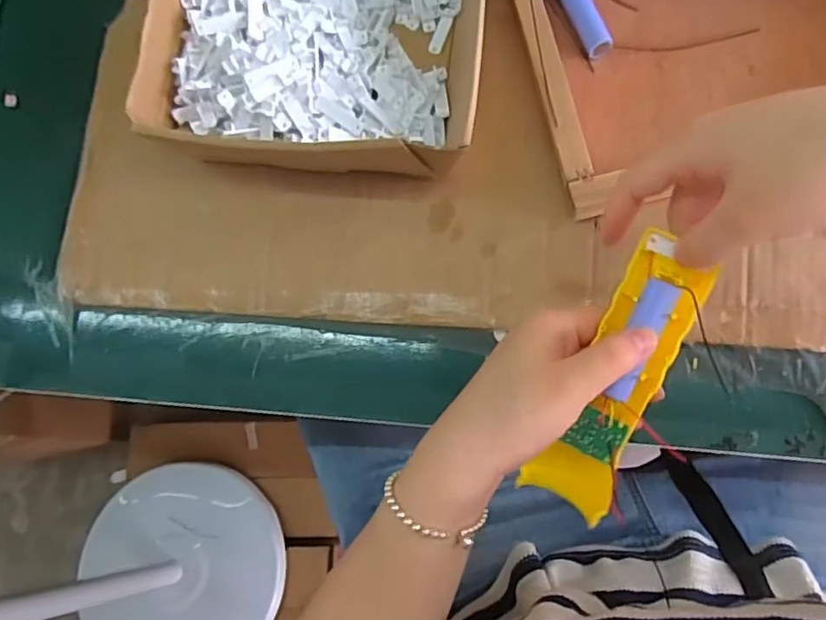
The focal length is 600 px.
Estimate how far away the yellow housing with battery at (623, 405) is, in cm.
32.6
